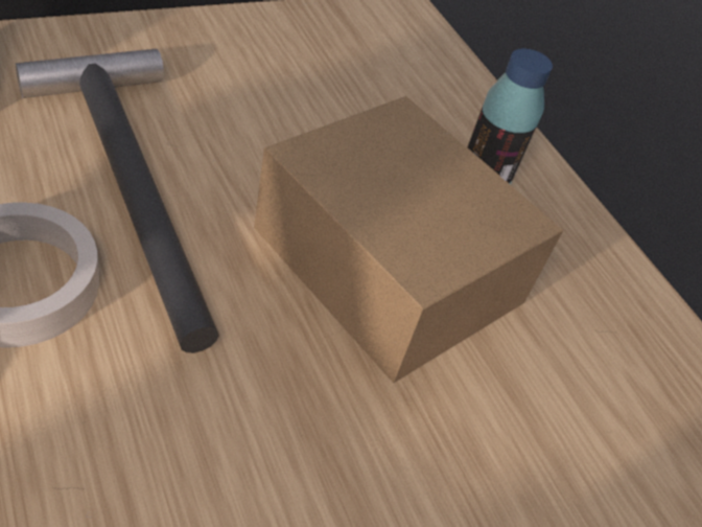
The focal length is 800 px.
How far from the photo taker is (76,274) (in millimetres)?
484

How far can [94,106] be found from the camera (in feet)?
1.952

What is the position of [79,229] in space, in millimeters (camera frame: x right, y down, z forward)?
(-174, -22, 508)

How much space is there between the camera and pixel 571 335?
557 mm

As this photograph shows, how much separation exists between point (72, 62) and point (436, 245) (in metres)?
0.334

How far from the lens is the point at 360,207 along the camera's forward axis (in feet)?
1.616

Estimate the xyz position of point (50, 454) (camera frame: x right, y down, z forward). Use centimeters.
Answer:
(-16.3, 10.4, 43.0)

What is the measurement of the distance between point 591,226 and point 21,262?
0.426 m

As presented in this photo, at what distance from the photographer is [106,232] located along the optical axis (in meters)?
0.542

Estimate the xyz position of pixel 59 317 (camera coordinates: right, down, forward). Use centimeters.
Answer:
(-17.4, 3.2, 47.0)

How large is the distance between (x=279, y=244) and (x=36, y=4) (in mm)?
655

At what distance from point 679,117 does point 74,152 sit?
165.3 cm

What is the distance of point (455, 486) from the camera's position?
0.462 m

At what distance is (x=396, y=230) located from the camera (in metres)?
0.485

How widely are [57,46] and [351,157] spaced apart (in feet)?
1.018

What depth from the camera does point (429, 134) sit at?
1.819 feet

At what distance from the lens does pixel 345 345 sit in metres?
0.515

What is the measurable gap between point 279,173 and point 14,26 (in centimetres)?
32.7
